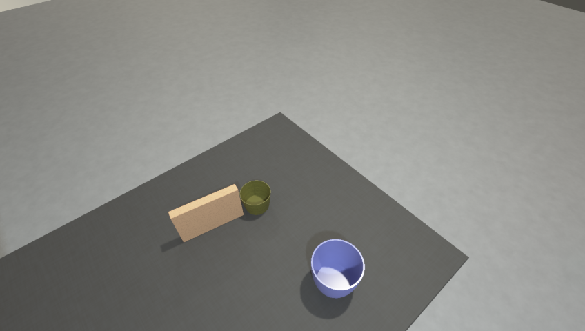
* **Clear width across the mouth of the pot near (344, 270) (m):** 0.096 meters
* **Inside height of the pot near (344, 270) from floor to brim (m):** 0.080 meters
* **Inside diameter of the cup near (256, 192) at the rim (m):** 0.072 meters
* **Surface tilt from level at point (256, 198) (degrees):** 1°
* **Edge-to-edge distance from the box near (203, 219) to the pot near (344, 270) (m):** 0.211 meters
